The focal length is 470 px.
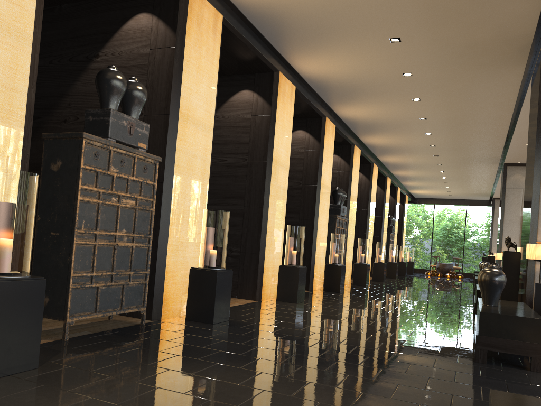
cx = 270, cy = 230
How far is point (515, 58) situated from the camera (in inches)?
303

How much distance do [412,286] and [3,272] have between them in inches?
553

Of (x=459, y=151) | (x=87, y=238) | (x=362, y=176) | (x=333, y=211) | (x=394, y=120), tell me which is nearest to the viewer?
(x=87, y=238)

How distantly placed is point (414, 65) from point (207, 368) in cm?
682

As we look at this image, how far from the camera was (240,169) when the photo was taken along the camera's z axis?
8598 millimetres

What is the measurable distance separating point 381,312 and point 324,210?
13.0ft

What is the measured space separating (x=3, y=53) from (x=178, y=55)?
7.98ft

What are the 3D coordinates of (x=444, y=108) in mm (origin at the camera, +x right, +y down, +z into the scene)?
(3936, -2759, 10576)

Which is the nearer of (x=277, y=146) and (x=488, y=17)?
(x=488, y=17)

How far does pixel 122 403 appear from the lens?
284 cm

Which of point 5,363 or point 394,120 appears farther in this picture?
point 394,120

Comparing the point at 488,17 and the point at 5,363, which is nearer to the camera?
the point at 5,363

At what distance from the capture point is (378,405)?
317 centimetres

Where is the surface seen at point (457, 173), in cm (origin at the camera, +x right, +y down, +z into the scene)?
(738, -227, 1843)

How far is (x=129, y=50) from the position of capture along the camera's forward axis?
5994 millimetres

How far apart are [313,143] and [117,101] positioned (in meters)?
6.96

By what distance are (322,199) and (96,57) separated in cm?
645

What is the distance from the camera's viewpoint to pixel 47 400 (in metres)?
2.77

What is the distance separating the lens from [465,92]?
9.43 m

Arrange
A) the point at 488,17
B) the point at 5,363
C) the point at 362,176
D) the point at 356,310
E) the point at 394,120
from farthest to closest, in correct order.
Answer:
1. the point at 362,176
2. the point at 394,120
3. the point at 356,310
4. the point at 488,17
5. the point at 5,363

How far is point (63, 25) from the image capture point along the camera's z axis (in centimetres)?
649

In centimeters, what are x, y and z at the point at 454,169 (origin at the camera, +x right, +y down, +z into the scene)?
(696, -232, 1773)

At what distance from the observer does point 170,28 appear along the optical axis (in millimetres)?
5758
